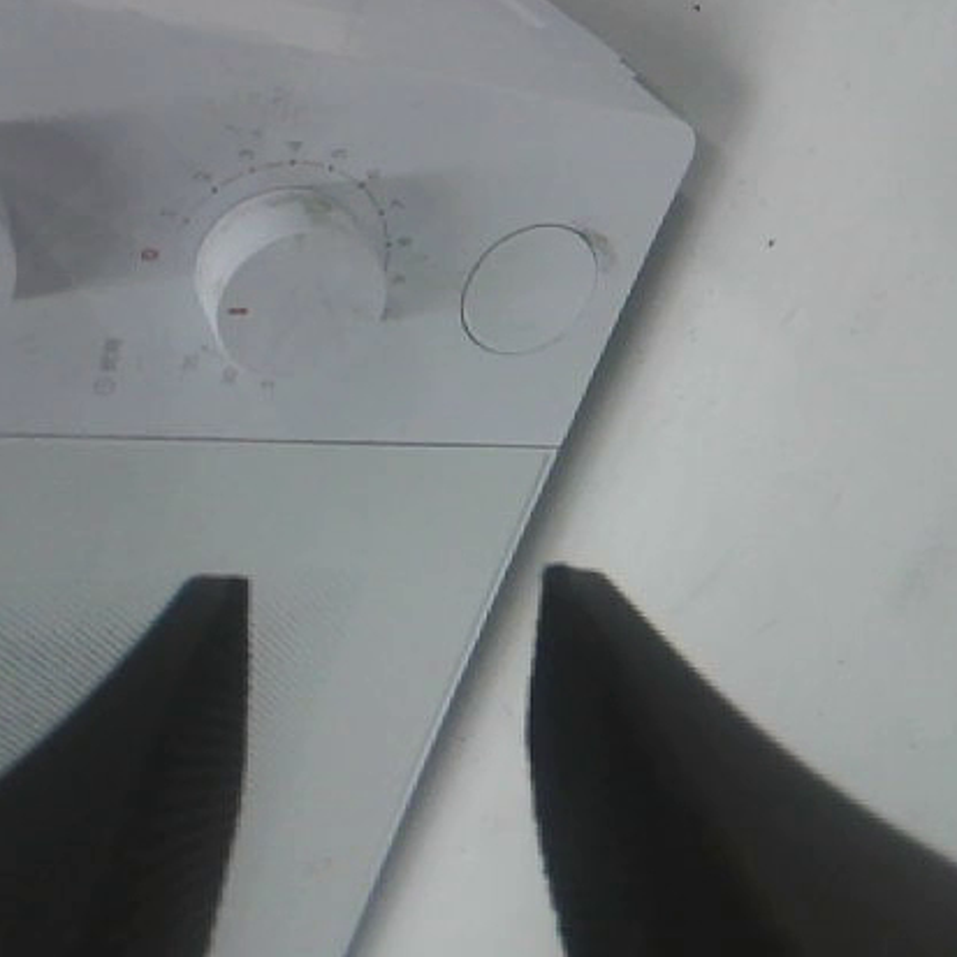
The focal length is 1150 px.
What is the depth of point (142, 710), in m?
0.088
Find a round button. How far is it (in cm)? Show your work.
Location: (529, 290)
Edge pixels: (482, 344), (579, 231)
Size in pixels = √((579 - 482)² + (344 - 231)²) = 149 px
Real size ≈ 3.5 cm
Distance = focal length × real size / size in pixels = 1150 × 3.5 / 149 = 27.0 cm
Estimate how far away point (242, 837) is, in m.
0.356
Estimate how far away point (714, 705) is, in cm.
9.0
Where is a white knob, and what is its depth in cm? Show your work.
Location: (290, 279)
Edge pixels: (211, 321), (375, 239)
Size in pixels = √((375 - 211)² + (321 - 239)²) = 183 px
Real size ≈ 3.7 cm
Distance = focal length × real size / size in pixels = 1150 × 3.7 / 183 = 23.3 cm
